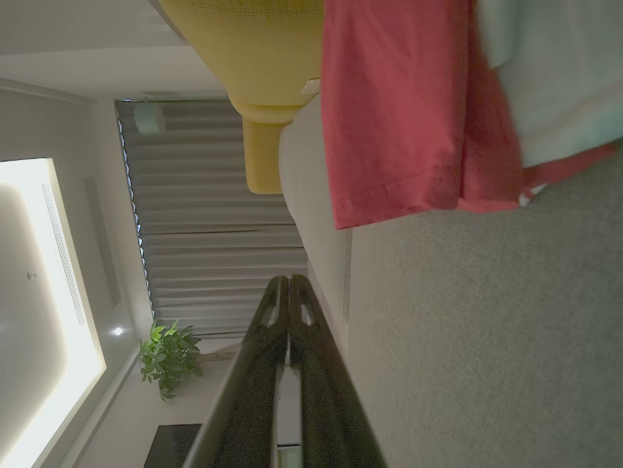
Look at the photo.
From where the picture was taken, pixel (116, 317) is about 12ft away.
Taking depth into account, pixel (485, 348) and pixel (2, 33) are 8ft apart.
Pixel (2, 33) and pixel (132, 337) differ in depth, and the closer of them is pixel (2, 33).
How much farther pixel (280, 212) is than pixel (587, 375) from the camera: 13ft.
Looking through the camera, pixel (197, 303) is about 14ft away.
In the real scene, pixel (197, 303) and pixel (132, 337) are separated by 3ft, point to point.
